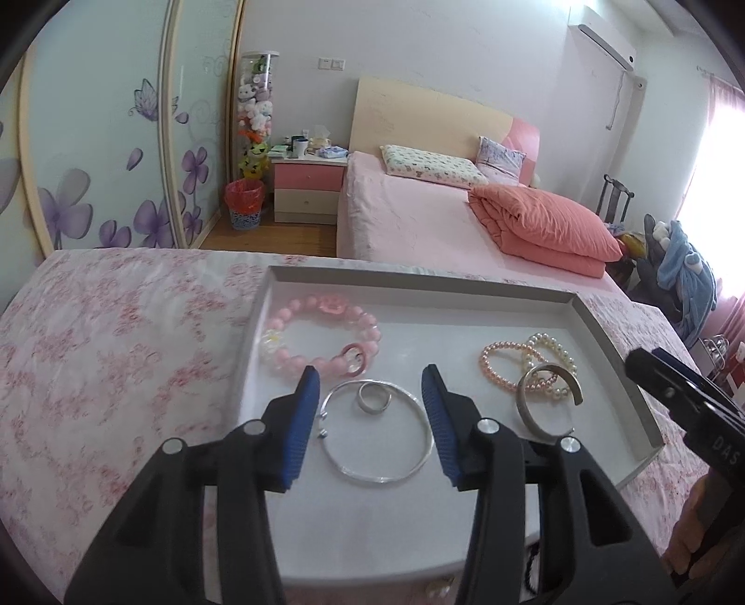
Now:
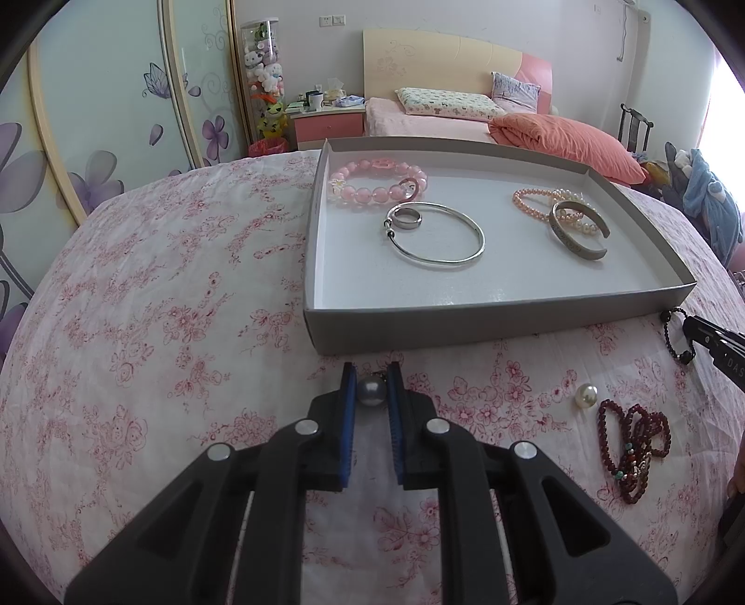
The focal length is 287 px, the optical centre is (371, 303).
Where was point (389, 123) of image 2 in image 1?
[367, 183]
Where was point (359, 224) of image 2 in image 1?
hidden
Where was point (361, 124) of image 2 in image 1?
[340, 179]
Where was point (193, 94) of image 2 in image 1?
[179, 121]
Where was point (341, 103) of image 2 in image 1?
[324, 153]
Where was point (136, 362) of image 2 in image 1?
[79, 511]
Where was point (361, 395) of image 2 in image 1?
out of view
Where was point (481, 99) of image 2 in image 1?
[464, 164]
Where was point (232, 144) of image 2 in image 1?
[210, 179]
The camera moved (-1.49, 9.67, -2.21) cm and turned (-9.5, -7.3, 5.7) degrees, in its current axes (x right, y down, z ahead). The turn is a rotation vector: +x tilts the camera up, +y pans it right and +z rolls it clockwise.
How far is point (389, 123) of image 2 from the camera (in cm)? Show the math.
Match in image 1: (367, 183)
Lens distortion: too large to triangulate
Depth ≈ 126.4 cm
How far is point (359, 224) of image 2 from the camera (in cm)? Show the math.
Match in image 1: hidden, so can't triangulate
Depth ≈ 19.9 cm
